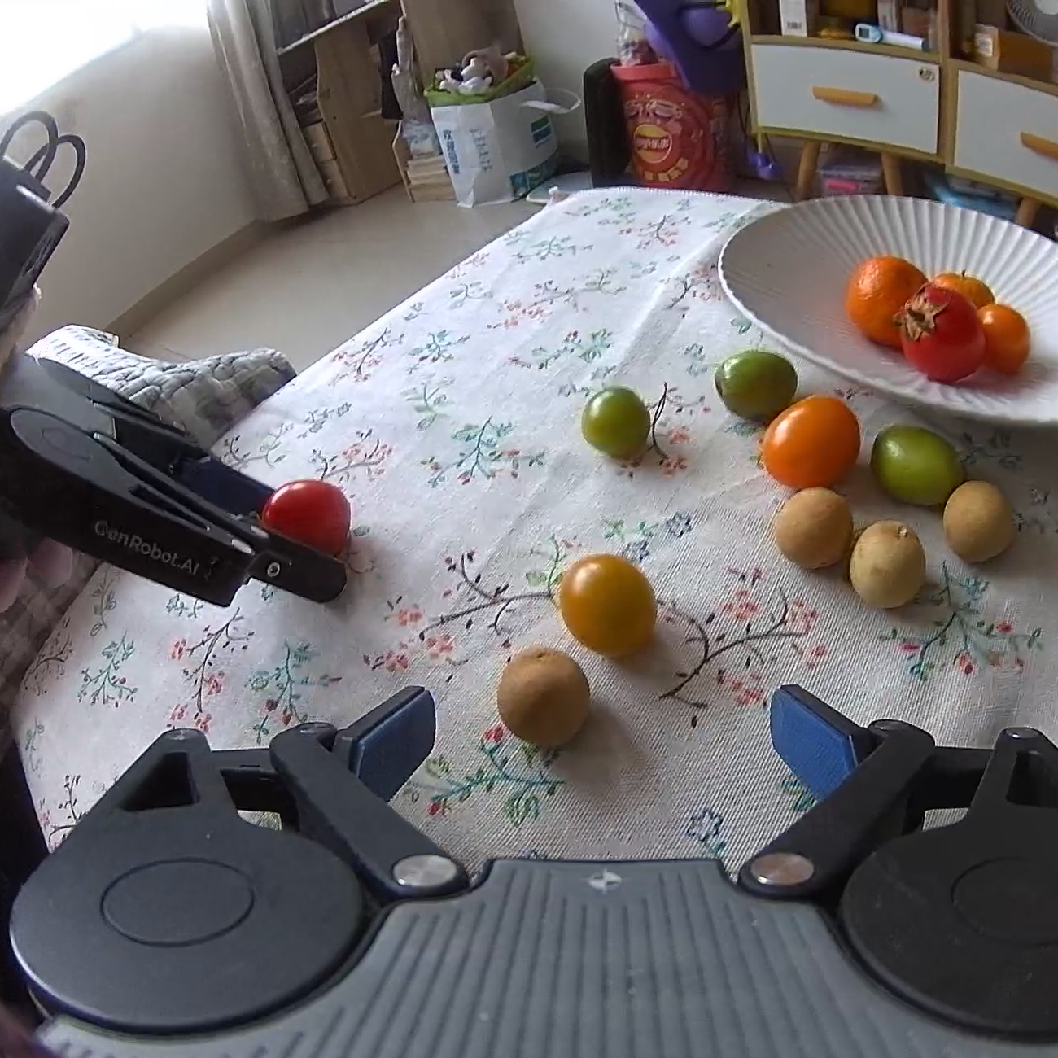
Is the white ribbed bowl at pixel (787, 245)'s pixel x-coordinate less than half the image width? Return JSON. Answer: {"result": "no"}
If you stood where the camera is, facing the same way, which way, right or left, would you turn your head to look straight at the cabinet at pixel (933, 107)? Return JSON. Answer: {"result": "right"}
